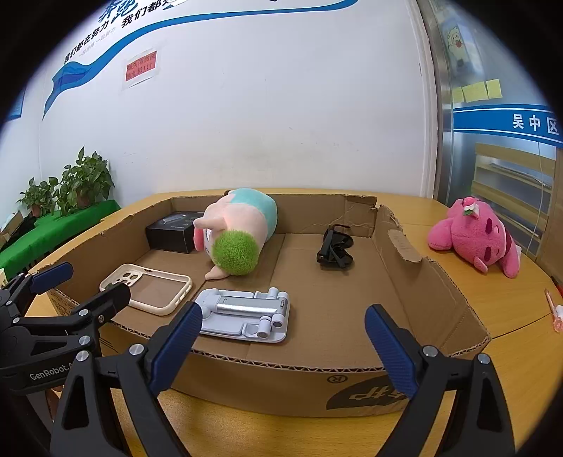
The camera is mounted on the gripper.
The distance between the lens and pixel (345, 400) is 10.3 centimetres.
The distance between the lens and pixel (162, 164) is 90.0 centimetres.
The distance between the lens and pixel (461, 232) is 30.4 centimetres.
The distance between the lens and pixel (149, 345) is 6.4 centimetres.
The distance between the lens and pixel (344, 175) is 85.7 centimetres.
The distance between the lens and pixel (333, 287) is 27.2 centimetres.
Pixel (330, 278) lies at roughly 28.8 centimetres from the camera.
